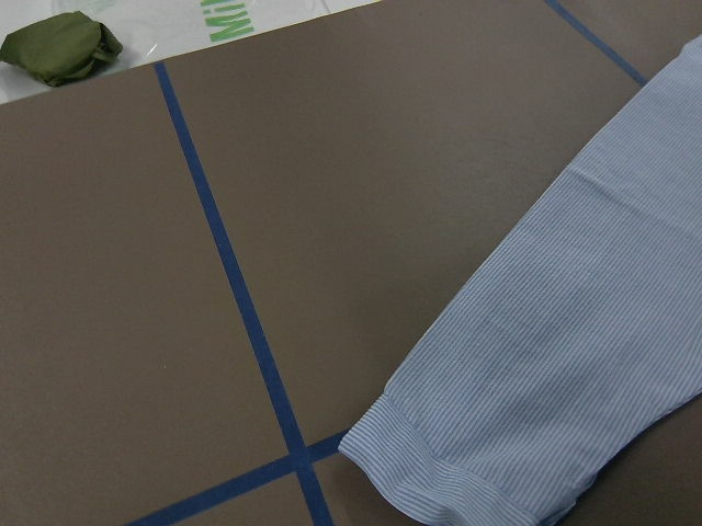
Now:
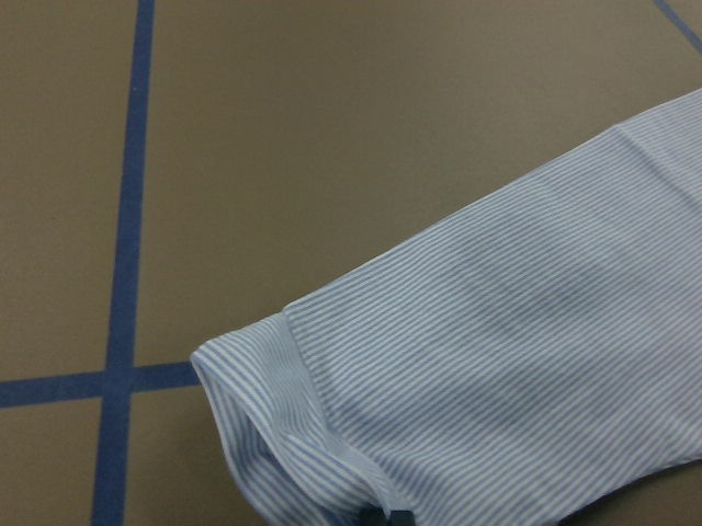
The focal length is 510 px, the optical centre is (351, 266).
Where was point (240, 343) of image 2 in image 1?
[373, 419]
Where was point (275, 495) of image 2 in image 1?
[424, 505]
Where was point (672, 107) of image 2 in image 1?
[610, 133]
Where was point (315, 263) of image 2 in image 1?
[392, 343]
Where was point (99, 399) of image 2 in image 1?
[294, 473]
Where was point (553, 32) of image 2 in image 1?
[504, 91]
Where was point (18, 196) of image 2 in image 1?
[184, 353]
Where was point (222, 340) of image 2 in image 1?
[362, 421]
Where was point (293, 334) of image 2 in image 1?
[395, 405]
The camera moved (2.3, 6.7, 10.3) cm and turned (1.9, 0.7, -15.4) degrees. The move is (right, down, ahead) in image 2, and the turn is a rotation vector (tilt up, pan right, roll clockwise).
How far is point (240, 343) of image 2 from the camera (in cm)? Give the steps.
Match in image 1: (373, 419)
Lens distortion: small
Without the rotation = (373, 419) rotated by (-1.9, -0.7, 15.4) degrees = (323, 437)
Parallax in y = 437 - 343 = 94 px
Pixels from centre = 437 - 266 = 171 px
Depth = (focal length × move down - pixels from centre × move ahead) / parallax = (510 × 6.7 - 171 × 10.3) / 94 = (3417 - 1761.3) / 94 = 1655.7 / 94 = 17.6 cm
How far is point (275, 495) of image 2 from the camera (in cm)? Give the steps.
Match in image 1: (424, 505)
Lens distortion: small
Without the rotation = (424, 505) rotated by (-1.9, -0.7, 15.4) degrees = (350, 536)
Parallax in x = 350 - 275 = 75 px
Pixels from centre = 350 - 351 = -1 px
Depth = (focal length × move right - pixels from centre × move ahead) / parallax = (510 × 2.3 - (-1) × 10.3) / 75 = (1173 - (-10.3)) / 75 = 1183.3 / 75 = 15.8 cm
